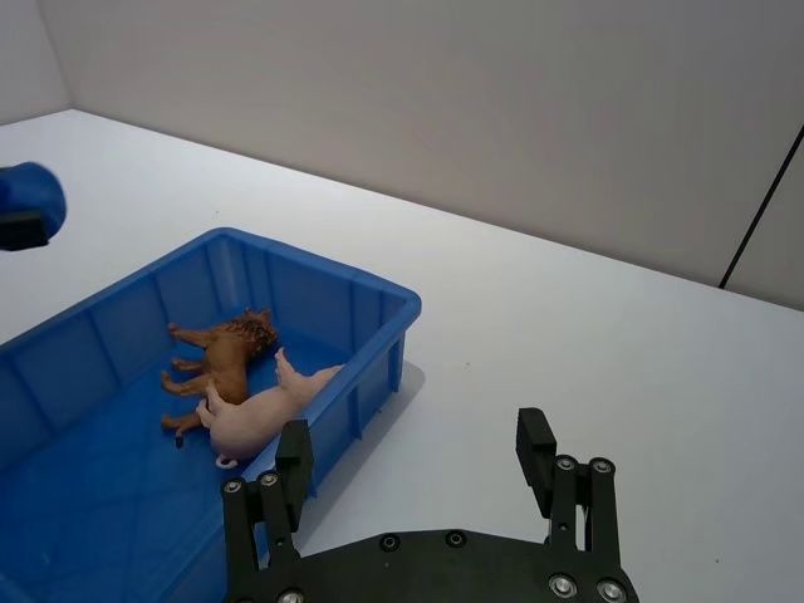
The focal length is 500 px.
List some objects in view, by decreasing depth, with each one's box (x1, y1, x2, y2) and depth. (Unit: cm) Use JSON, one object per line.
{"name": "brown lion figurine", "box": [161, 309, 278, 447], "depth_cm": 33.3}
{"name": "pink pig figurine", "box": [196, 348, 342, 469], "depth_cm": 27.9}
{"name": "blue plastic bin", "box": [0, 229, 421, 603], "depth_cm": 27.2}

